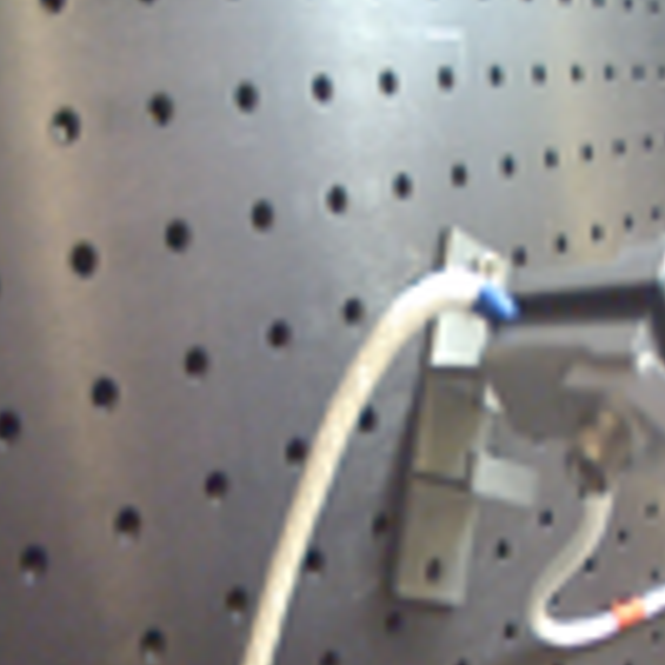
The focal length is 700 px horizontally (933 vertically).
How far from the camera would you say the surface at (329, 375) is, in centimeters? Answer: Approx. 20 cm
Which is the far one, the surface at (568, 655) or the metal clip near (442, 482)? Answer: The surface at (568, 655)
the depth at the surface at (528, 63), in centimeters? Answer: Approx. 25 cm
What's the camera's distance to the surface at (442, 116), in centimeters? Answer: Approx. 22 cm
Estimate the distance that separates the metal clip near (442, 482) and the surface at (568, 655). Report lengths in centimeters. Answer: Approx. 11 cm
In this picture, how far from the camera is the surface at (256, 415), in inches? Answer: Approx. 7 in
